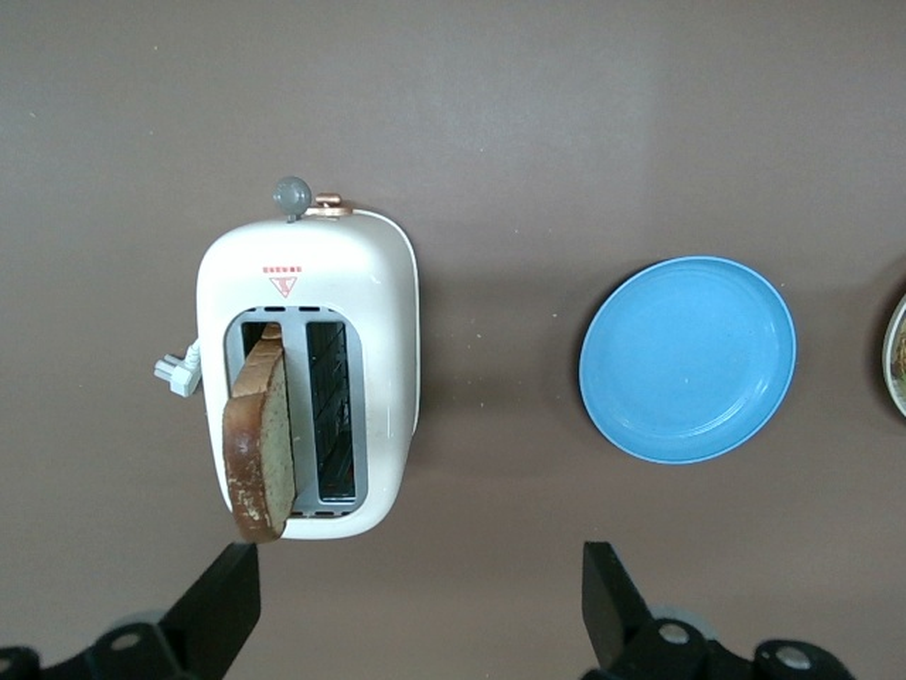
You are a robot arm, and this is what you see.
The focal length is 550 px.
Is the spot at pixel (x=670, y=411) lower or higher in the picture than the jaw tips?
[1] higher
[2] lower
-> 1
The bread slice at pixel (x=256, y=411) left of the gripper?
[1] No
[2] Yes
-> 2
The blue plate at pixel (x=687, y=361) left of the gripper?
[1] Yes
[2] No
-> 2
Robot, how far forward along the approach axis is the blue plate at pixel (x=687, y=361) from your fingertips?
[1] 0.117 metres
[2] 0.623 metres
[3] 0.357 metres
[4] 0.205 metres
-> 3
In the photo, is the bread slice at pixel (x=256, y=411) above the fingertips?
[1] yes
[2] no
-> 1
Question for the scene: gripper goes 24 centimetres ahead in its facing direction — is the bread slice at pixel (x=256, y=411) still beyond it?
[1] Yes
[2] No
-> 2
